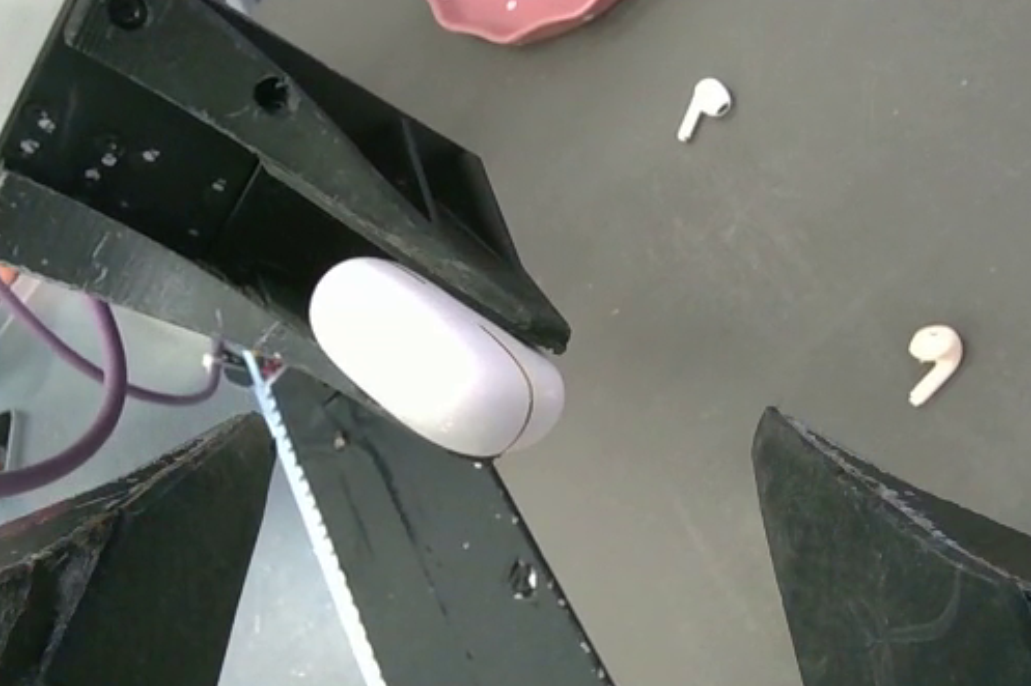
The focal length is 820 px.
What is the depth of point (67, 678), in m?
0.08
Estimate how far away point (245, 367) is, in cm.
55.6
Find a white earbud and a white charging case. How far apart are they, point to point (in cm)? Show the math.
White earbud: pixel (936, 343), depth ≈ 31.0 cm
White charging case: pixel (447, 374), depth ≈ 15.3 cm
Difference across the image ≈ 17.1 cm
Depth difference = 31.0 − 15.3 = 15.7 cm
Distance = √(difference across the image² + depth difference²) = √(17.1² + 15.7²) = 23.2 cm
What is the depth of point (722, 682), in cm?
33.8
